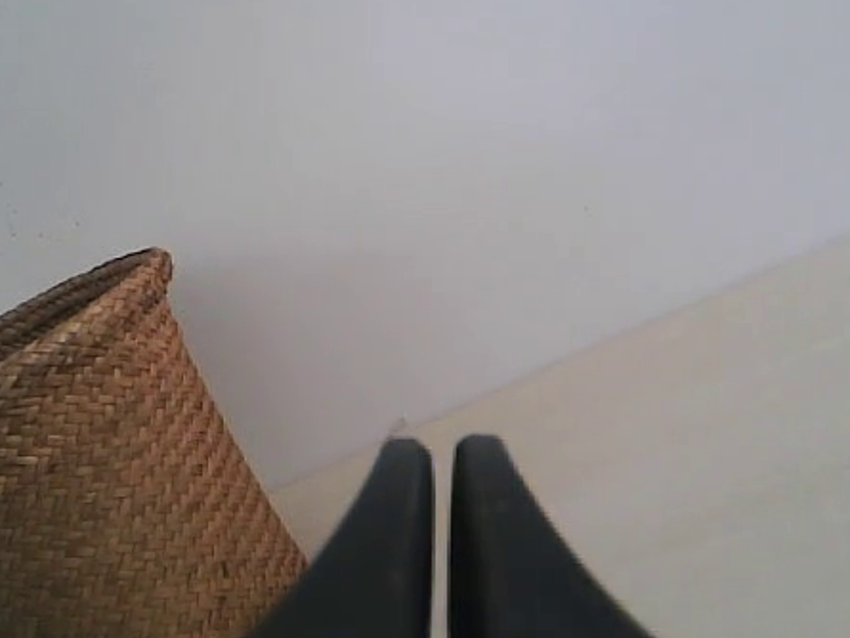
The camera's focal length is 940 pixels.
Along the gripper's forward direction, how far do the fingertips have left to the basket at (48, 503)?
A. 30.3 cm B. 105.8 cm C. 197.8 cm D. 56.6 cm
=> A
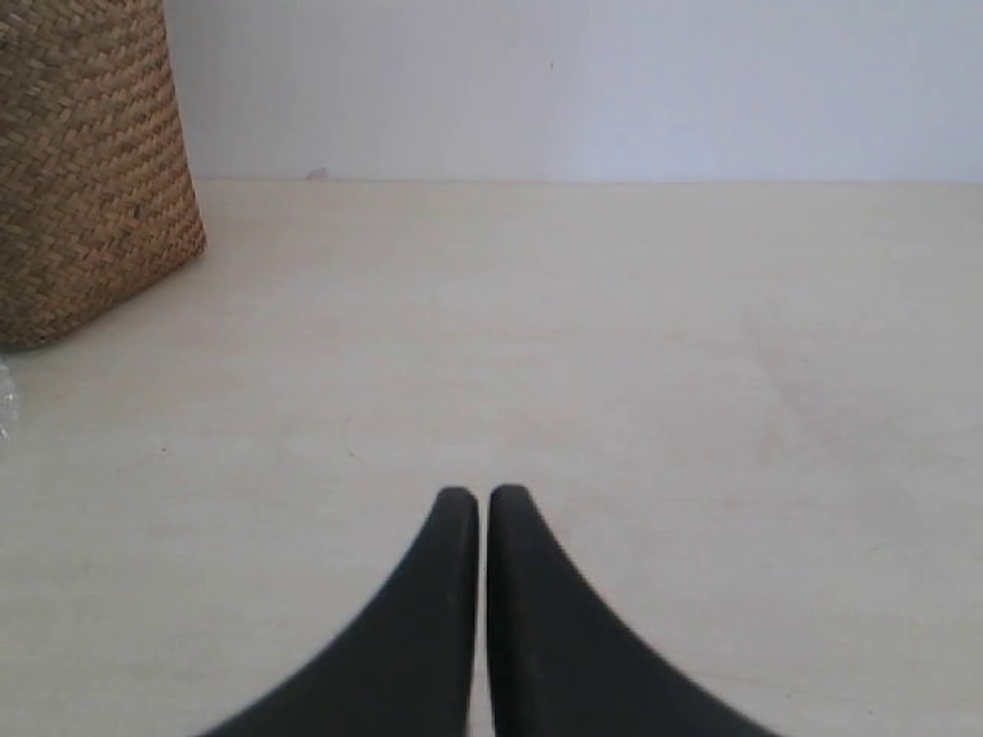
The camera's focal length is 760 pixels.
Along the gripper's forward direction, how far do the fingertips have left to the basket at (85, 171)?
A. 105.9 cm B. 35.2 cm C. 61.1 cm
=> B
